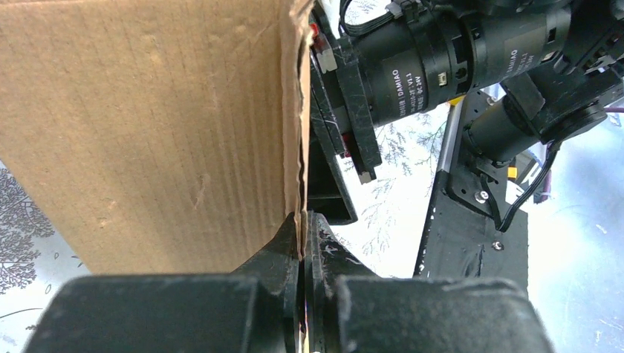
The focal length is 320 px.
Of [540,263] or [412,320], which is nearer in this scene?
[412,320]

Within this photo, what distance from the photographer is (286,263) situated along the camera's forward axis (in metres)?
0.085

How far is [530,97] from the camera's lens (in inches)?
11.89

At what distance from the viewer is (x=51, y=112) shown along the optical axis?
11.3cm

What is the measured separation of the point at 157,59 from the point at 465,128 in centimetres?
37.9

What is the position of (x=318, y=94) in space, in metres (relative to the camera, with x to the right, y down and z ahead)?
(0.003, -0.034, 0.132)

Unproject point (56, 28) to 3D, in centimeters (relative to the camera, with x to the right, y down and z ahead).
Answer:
(-7.7, -4.4, 9.6)

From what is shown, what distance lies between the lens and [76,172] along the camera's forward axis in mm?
131

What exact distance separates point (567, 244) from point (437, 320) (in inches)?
17.73

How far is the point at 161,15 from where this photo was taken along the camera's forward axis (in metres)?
0.092

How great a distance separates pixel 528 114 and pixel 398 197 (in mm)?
150

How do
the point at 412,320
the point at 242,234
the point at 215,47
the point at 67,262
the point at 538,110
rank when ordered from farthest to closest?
the point at 538,110 → the point at 67,262 → the point at 242,234 → the point at 215,47 → the point at 412,320

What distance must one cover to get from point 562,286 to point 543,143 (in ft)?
0.506

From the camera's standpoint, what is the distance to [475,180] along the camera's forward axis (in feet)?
1.187

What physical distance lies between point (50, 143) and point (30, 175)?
23 millimetres

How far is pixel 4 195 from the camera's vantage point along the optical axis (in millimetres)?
217

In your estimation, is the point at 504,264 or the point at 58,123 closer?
the point at 58,123

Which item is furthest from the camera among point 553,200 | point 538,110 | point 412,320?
point 553,200

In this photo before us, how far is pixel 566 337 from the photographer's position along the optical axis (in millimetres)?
305

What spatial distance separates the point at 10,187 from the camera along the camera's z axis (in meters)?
0.221

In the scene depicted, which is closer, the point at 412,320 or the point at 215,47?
the point at 412,320

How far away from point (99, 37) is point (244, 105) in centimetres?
4.7

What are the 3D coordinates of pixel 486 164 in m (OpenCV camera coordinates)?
(0.206, -0.014, 0.374)
